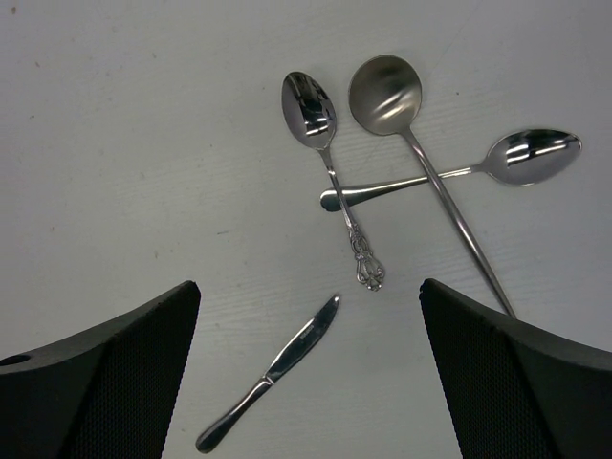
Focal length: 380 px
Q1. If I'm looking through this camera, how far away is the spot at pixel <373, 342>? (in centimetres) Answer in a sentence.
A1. The distance between the lens and the spot at pixel <373, 342> is 28.9 cm.

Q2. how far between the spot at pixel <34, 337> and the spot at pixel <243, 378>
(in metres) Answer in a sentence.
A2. The spot at pixel <34, 337> and the spot at pixel <243, 378> sit about 0.205 m from each other.

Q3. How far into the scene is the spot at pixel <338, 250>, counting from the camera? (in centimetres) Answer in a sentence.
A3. The estimated depth of the spot at pixel <338, 250> from the camera is 28.5 cm.

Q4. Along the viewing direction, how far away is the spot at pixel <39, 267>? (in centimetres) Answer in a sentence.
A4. From where the picture was taken, the spot at pixel <39, 267> is about 33.5 cm away.

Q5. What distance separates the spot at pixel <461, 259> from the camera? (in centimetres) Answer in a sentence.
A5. The z-distance from the camera to the spot at pixel <461, 259> is 27.0 cm.

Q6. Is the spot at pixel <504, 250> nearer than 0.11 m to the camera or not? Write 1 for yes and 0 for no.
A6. 0

